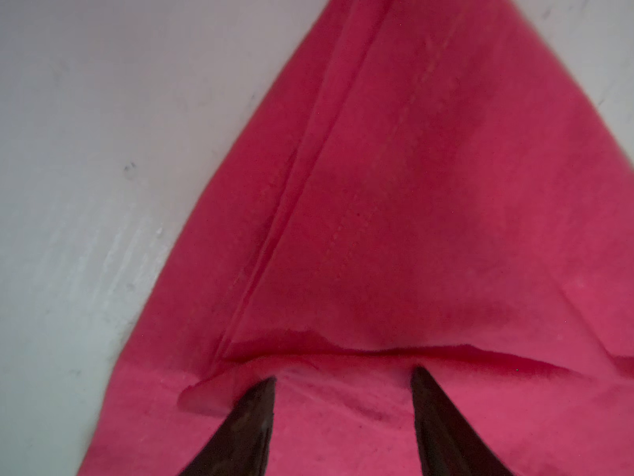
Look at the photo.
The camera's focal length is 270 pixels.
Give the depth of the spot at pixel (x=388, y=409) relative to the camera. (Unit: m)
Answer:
Around 0.104 m.
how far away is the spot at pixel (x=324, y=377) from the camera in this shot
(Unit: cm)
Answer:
I'd say 9.6 cm.
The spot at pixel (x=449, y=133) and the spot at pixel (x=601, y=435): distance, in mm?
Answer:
About 159 mm.
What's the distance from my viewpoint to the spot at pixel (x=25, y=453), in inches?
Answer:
Depth: 4.2 in.
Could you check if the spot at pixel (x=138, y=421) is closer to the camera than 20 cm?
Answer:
Yes.
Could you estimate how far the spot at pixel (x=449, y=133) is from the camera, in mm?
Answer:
About 76 mm.
